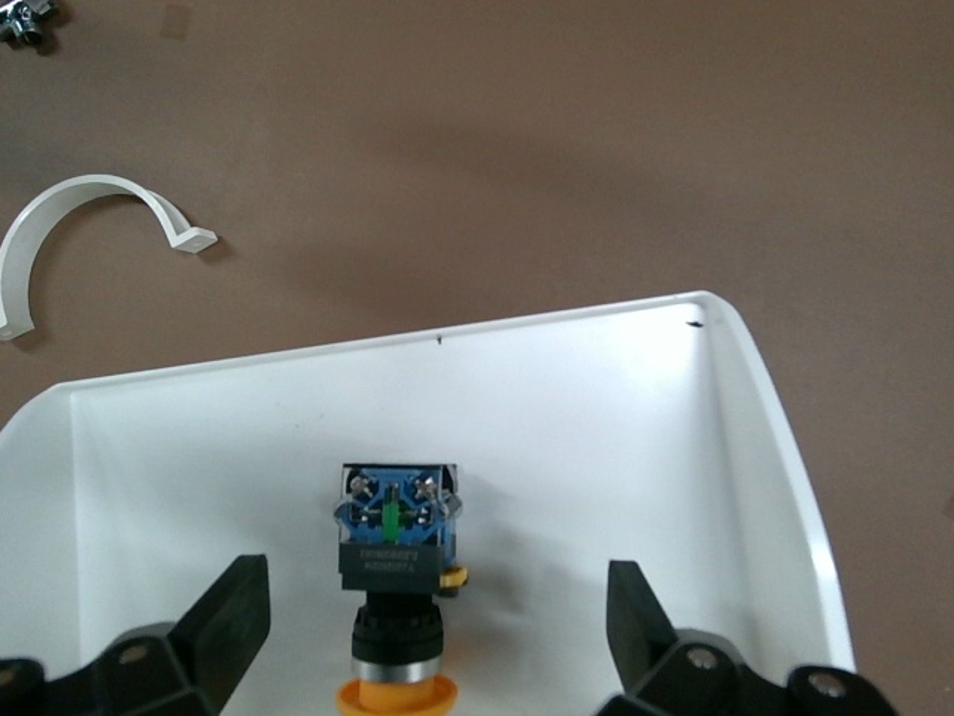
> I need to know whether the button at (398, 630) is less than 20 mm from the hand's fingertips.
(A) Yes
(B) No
B
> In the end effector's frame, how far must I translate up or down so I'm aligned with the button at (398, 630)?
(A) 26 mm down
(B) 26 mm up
A
